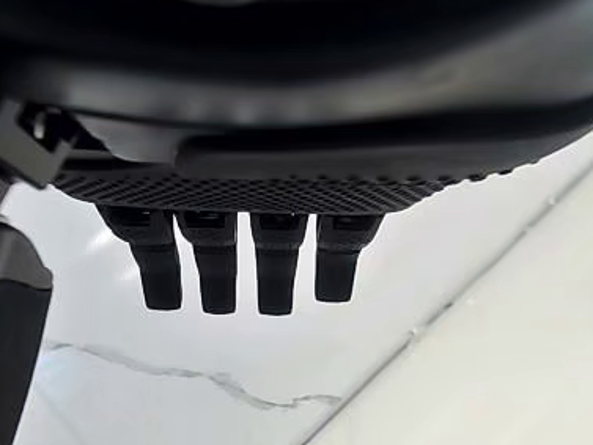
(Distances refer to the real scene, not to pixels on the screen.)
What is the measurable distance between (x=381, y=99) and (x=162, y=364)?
0.584 metres

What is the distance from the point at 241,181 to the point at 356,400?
1.875ft

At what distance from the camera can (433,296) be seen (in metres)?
0.636

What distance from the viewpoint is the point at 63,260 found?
596mm

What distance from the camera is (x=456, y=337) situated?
0.554 m

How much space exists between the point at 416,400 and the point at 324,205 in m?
0.476

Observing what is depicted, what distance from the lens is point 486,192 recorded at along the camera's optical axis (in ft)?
2.217

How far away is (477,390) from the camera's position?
0.503 m

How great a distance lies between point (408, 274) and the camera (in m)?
0.640

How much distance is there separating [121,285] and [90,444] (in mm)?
200

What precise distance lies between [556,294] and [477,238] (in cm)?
13.5

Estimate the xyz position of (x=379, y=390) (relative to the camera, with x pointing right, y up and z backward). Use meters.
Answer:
(0.105, -0.216, -0.595)

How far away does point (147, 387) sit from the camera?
568 millimetres

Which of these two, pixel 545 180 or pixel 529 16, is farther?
pixel 545 180

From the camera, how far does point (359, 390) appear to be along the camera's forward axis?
23.54 inches

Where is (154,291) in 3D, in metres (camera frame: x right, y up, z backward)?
(-0.055, -0.027, -0.177)

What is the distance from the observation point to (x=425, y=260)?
0.646 meters

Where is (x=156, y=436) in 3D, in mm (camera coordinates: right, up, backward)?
(-174, -266, -555)

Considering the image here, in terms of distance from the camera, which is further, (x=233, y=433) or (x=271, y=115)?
(x=233, y=433)

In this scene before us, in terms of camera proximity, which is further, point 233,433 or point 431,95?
point 233,433

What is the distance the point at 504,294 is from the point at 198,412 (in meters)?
0.388

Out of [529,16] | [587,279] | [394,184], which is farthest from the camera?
[587,279]

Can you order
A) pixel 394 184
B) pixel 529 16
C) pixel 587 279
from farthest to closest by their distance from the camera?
pixel 587 279, pixel 394 184, pixel 529 16
